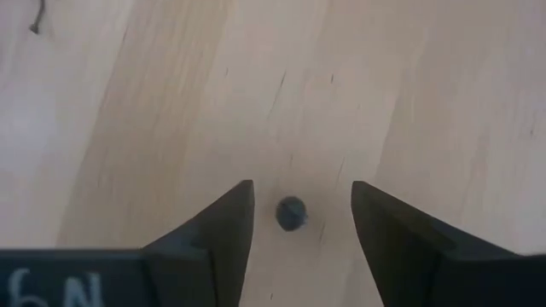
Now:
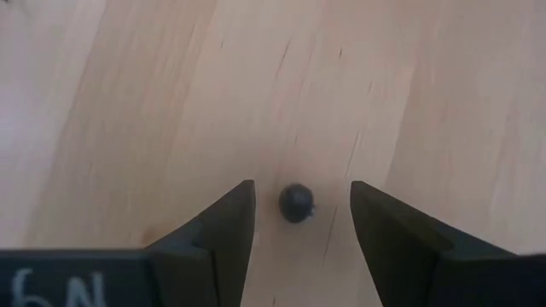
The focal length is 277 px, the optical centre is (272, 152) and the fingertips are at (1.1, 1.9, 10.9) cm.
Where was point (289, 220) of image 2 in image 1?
[284, 228]
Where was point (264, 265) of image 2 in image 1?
[263, 267]
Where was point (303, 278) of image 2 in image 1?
[296, 278]
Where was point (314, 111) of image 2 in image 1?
[308, 131]
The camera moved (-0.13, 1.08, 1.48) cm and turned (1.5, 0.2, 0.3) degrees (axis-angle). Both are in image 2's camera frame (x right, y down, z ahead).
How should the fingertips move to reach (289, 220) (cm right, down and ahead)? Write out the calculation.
In image 1: (284, 228)
Lens distortion: small
With the camera's turn undone = (284, 228) rotated by (-1.5, -0.2, -0.3) degrees = (284, 236)
Shift in y = 236 - 220 = 16 px
Pixels from centre = 236 - 152 = 84 px
Depth = (focal length * move down - pixels from centre * move ahead) / shift = (277 * 1.08 - 84 * 1.48) / 16 = (299.16 - 124.32) / 16 = 174.84 / 16 = 10.9 cm
Right of the camera = (x - centre x) * depth / focal length = (289 - 272) * 10.9 / 277 = 0.7 cm
Down from the camera = (y - centre y) * depth / focal length = (220 - 152) * 10.9 / 277 = 2.7 cm
From the fingertips = (right, down, depth) - fingertips = (0.7, 2.7, 10.9) - (1.1, 1.9, 10.9) = (-0.4, 0.8, 0.0) cm
If I closed now, would that point be between the fingertips? yes
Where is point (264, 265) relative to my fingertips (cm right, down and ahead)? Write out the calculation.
In image 1: (263, 267)
Lens distortion: small
With the camera's turn undone = (263, 267) rotated by (-1.5, -0.2, -0.3) degrees = (263, 276)
Shift in y = 276 - 265 = 11 px
Pixels from centre = 276 - 152 = 124 px
Depth = (focal length * move down - pixels from centre * move ahead) / shift = (277 * 1.08 - 124 * 1.48) / 11 = (299.16 - 183.52) / 11 = 115.64 / 11 = 10.5 cm
Right of the camera = (x - centre x) * depth / focal length = (264 - 272) * 10.5 / 277 = -0.3 cm
Down from the camera = (y - centre y) * depth / focal length = (265 - 152) * 10.5 / 277 = 4.3 cm
From the fingertips = (right, down, depth) - fingertips = (-0.3, 4.3, 10.5) - (1.1, 1.9, 10.9) = (-1.4, 2.4, -0.4) cm
If I closed now, would that point be between the fingertips? no
